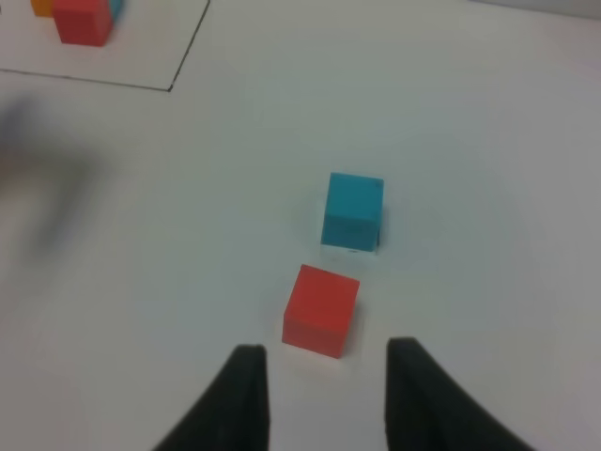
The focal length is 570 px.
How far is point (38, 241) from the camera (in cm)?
41.9
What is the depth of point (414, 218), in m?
0.462
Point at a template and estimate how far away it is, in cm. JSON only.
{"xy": [141, 52], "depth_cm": 56.1}
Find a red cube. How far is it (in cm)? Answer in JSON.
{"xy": [321, 308], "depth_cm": 36.3}
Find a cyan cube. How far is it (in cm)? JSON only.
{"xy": [354, 209], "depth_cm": 41.1}
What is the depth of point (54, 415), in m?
0.344
